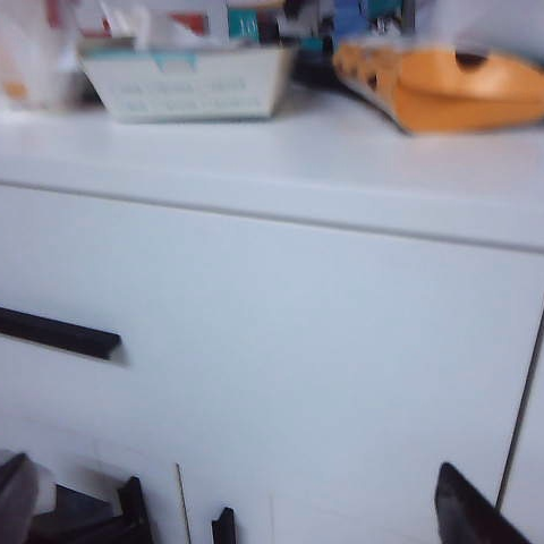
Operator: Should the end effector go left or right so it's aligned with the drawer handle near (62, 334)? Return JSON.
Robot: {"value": "left"}
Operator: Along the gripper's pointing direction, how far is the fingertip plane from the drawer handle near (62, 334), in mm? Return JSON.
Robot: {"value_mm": 181}
